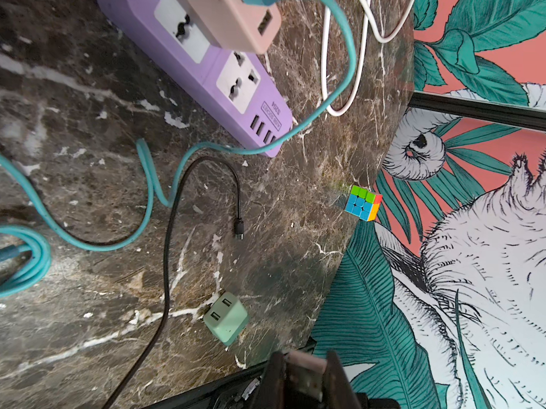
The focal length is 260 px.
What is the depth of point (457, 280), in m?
0.638
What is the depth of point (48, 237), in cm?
15.5
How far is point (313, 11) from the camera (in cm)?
28.2
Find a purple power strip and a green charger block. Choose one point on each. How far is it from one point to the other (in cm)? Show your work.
Purple power strip: pixel (254, 127), depth: about 22.4 cm
Green charger block: pixel (226, 319), depth: about 29.3 cm
Difference in the image plane: about 18.4 cm
Depth difference = 29.3 - 22.4 = 6.9 cm
Distance = sqrt(difference in the image plane^2 + depth difference^2) = sqrt(18.4^2 + 6.9^2) = 19.7 cm
